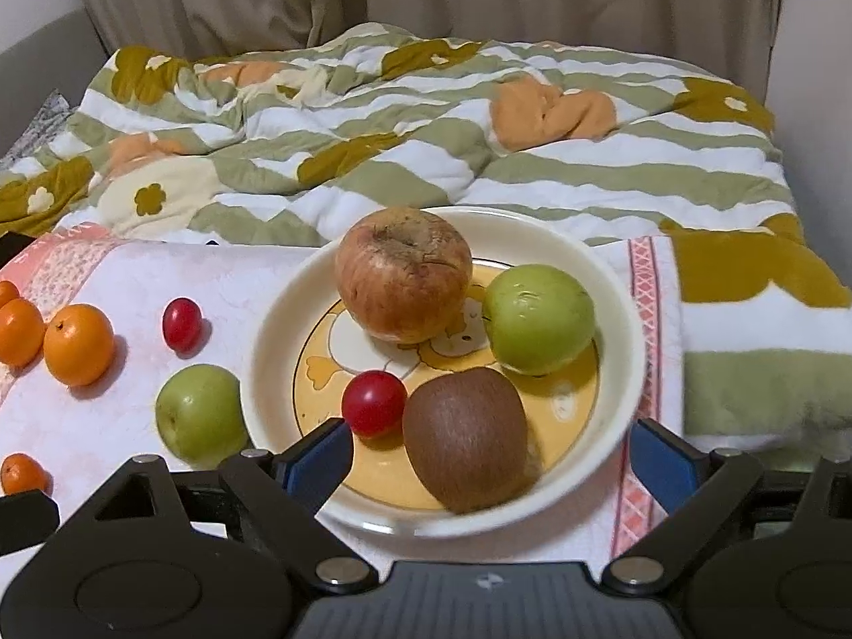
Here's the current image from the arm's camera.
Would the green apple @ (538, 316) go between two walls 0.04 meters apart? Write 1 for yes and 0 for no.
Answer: 0
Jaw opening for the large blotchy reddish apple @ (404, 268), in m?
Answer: 0.068
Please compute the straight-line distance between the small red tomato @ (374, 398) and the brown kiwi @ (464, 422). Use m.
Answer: 0.051
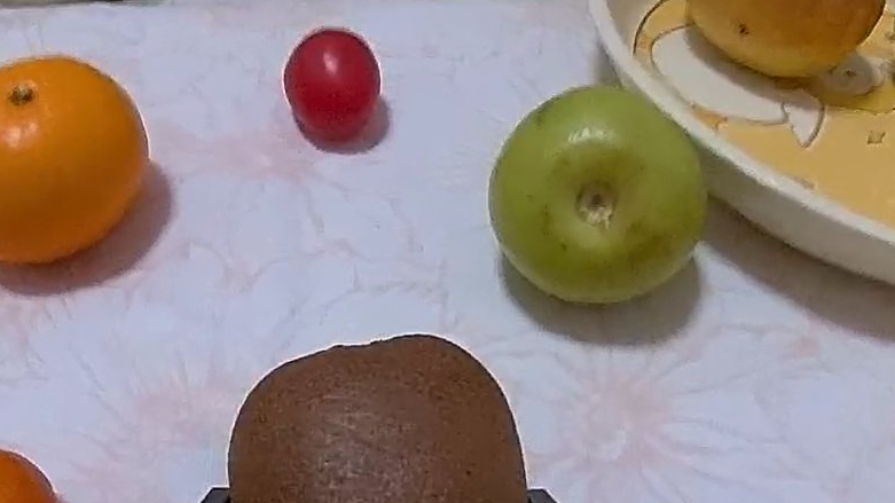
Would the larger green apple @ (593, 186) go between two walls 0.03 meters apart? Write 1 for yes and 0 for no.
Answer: 0
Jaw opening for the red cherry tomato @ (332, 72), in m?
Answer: 0.028
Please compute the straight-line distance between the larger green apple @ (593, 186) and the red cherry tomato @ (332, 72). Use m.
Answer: 0.093
